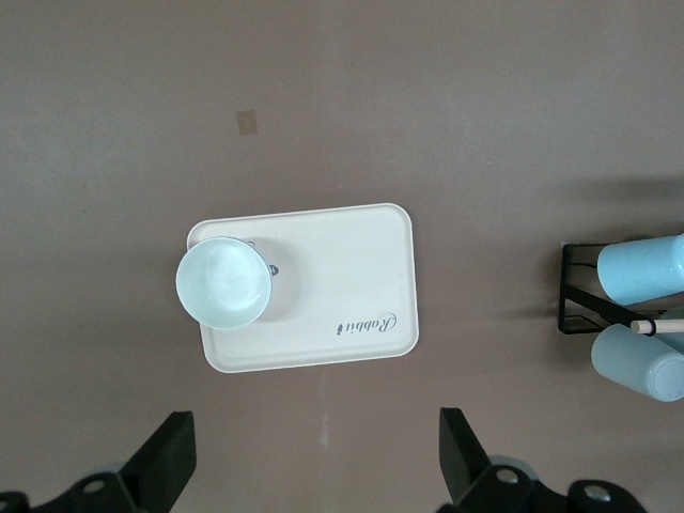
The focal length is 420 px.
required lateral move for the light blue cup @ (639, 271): right
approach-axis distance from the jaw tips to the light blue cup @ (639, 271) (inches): 11.5
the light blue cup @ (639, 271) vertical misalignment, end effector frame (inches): up by 1.0
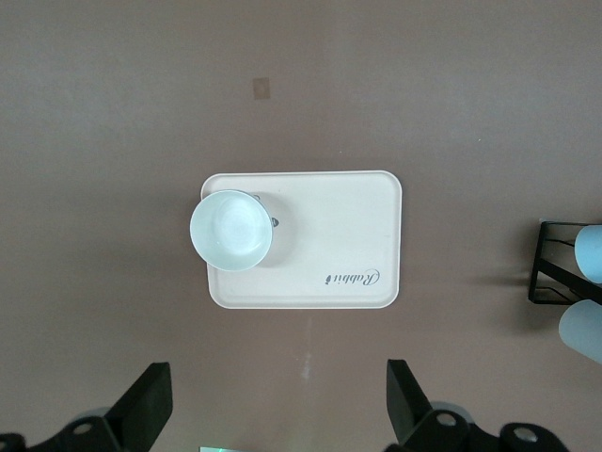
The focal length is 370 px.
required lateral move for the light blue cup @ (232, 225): left
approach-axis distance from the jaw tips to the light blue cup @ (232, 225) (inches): 15.9
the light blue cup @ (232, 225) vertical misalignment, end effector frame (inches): up by 1.3
